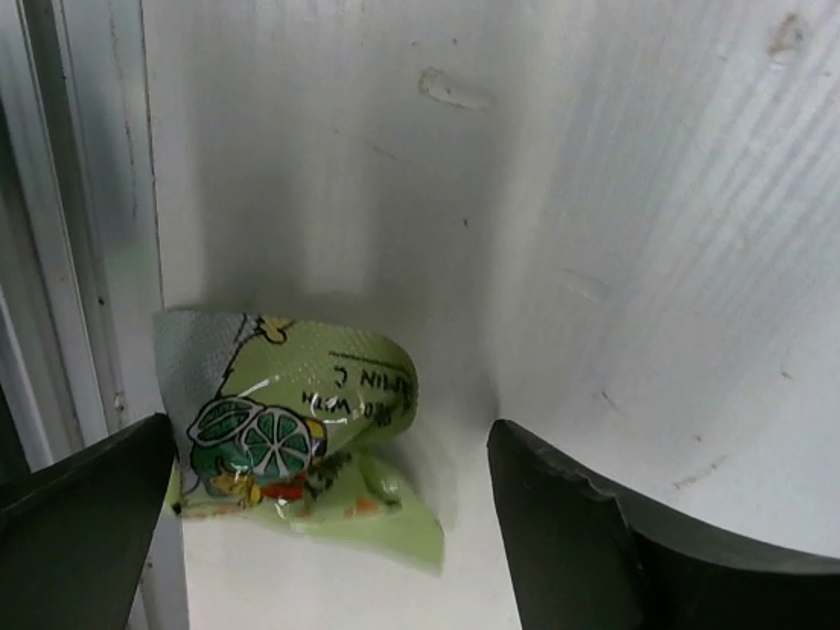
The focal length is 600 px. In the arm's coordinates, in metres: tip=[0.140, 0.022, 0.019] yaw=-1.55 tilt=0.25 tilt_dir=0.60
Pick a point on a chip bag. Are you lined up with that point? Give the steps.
Chip bag: pixel (280, 404)
Spot straight below the gripper: (328, 422)
Error right in the image ≈ -0.007 m
Error up in the image ≈ 0.019 m
Image right, in the arm's axes = (cos(yaw), sin(yaw)) = (cos(-1.55), sin(-1.55)) = (0.021, -1.000)
Image up, in the arm's axes = (-sin(yaw), cos(yaw)) = (1.000, 0.021)
Move = error right * image right + error up * image up = -0.007 * (0.021, -1.000) + 0.019 * (1.000, 0.021) = (0.019, 0.007) m
Target = tip + move = (0.140, 0.022) + (0.019, 0.007) = (0.159, 0.029) m
Distance to move = sqrt(0.019^2 + 0.007^2) = 0.02025 m
Lined up (within 0.02 m)? 0.02025 >= 0.02, so no
